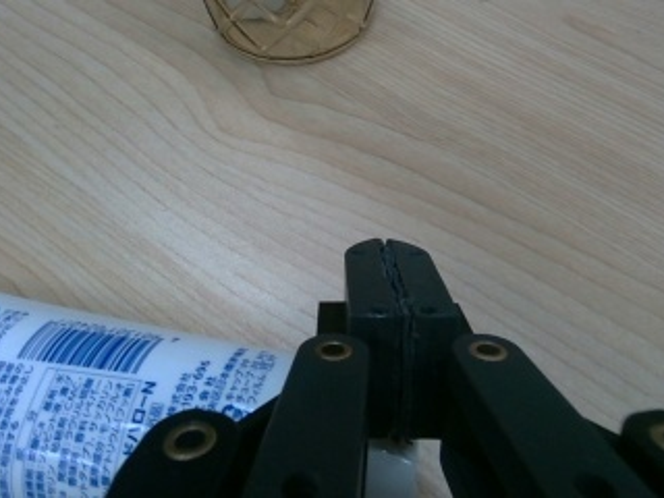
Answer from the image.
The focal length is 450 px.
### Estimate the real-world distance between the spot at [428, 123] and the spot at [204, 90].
~87 mm

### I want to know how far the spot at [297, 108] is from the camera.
~170 mm

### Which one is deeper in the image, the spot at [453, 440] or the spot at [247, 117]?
the spot at [247, 117]

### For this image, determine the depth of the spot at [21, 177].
~161 mm

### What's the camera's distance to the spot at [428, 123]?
~165 mm

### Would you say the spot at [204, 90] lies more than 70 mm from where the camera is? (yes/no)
yes

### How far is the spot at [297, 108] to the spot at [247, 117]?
~19 mm

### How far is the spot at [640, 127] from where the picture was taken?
~161 mm

